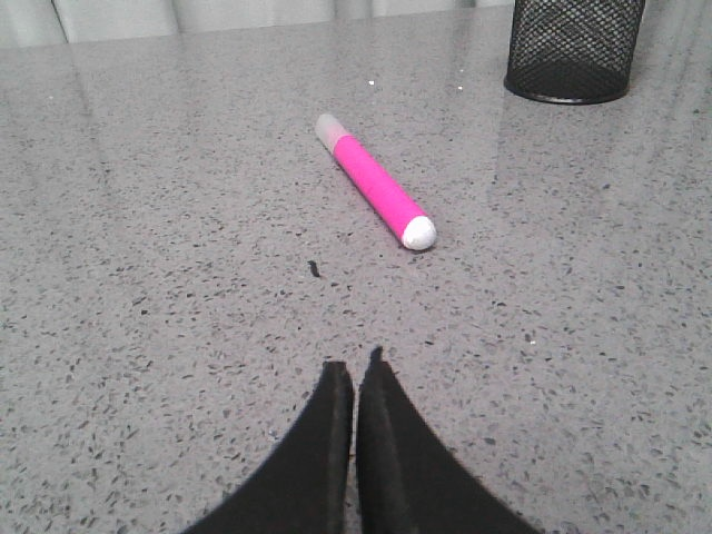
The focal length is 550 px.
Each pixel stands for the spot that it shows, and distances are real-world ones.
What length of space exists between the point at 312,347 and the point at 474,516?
0.13m

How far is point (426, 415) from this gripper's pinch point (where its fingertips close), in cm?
5.6

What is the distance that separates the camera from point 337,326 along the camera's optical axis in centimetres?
19.8

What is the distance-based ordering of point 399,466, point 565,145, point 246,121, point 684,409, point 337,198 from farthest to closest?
point 246,121
point 565,145
point 337,198
point 684,409
point 399,466

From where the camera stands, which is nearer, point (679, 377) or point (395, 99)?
point (679, 377)

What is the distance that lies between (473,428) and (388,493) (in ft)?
0.32

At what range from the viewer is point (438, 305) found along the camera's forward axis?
20.5cm

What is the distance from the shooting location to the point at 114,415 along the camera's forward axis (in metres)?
0.17

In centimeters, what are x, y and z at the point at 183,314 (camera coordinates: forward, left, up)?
(20.7, 6.5, -2.6)

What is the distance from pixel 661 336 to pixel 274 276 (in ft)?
0.47

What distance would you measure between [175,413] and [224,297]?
5.4 cm

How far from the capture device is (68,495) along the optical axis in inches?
5.88

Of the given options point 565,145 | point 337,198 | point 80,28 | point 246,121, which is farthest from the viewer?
point 80,28

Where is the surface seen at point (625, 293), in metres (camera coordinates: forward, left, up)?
(0.206, -0.100, -0.018)

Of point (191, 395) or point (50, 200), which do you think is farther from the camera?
point (50, 200)

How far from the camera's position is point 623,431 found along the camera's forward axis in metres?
0.16

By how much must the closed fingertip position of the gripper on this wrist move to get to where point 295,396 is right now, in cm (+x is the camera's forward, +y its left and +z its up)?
(5.6, 1.9, -1.5)

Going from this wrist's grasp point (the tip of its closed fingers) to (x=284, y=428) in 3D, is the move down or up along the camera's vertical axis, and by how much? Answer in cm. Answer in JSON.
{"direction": "down", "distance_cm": 2.1}

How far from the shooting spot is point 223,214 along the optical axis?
0.27m

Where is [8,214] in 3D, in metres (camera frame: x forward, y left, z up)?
(0.276, 0.173, 0.015)

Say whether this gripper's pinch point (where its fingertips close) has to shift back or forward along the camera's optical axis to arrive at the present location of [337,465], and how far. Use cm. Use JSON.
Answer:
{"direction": "back", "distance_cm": 4.1}

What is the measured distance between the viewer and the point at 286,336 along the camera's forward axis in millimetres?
195

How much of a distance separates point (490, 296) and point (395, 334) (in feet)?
0.14

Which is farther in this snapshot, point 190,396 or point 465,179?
point 465,179

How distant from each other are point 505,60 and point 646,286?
0.28m

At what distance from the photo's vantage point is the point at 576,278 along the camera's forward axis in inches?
8.43

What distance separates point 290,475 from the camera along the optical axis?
72 millimetres
